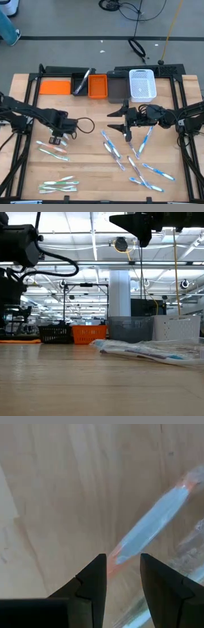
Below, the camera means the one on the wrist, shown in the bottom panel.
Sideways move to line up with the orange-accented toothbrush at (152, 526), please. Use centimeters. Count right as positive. 2.0
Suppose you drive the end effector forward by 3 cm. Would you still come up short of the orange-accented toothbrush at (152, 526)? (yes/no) No.
